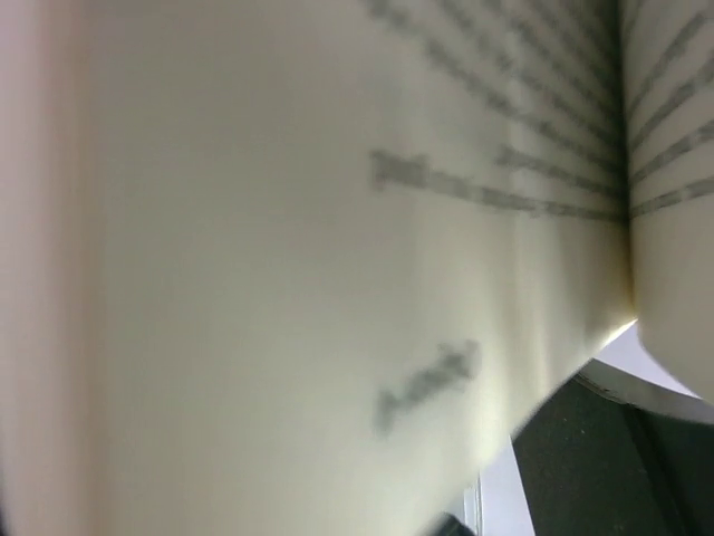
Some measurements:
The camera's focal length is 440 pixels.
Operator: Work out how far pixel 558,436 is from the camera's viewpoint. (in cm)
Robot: 9.6
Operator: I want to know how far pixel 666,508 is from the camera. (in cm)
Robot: 6.4
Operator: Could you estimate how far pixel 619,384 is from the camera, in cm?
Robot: 8.4
